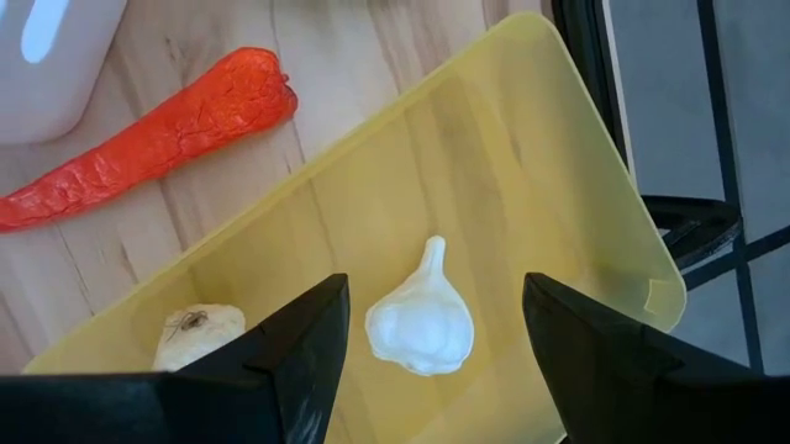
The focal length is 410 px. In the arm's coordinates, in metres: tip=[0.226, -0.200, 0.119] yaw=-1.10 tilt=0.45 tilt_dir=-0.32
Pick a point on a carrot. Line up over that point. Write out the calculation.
Carrot: at (147, 136)
Spot straight below the gripper: (343, 245)
Offset right in the image ≈ -0.090 m
Offset up in the image ≈ 0.053 m
Image right, in the arm's axes = (cos(yaw), sin(yaw)) = (cos(-1.10), sin(-1.10)) = (0.454, -0.891)
Image up, in the arm's axes = (-sin(yaw), cos(yaw)) = (0.891, 0.454)
Move = offset right * image right + offset up * image up = -0.090 * (0.454, -0.891) + 0.053 * (0.891, 0.454) = (0.006, 0.104) m
New position = tip + move = (0.226, -0.200) + (0.006, 0.104) = (0.232, -0.096) m
Length of the move = sqrt(0.006^2 + 0.104^2) = 0.104 m
Lined up to begin with (within 0.02 m)? 0.104 >= 0.02, so no
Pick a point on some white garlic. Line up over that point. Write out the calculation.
White garlic: at (421, 323)
Spot straight below the gripper: (343, 245)
Offset right in the image ≈ 0.026 m
Offset up in the image ≈ -0.032 m
Image right, in the arm's axes = (cos(yaw), sin(yaw)) = (cos(-1.10), sin(-1.10)) = (0.454, -0.891)
Image up, in the arm's axes = (-sin(yaw), cos(yaw)) = (0.891, 0.454)
Move = offset right * image right + offset up * image up = 0.026 * (0.454, -0.891) + (-0.032) * (0.891, 0.454) = (-0.017, -0.038) m
New position = tip + move = (0.226, -0.200) + (-0.017, -0.038) = (0.209, -0.238) m
Length of the move = sqrt((-0.017)^2 + (-0.038)^2) = 0.042 m
Lined up to begin with (within 0.02 m)? 0.042 >= 0.02, so no
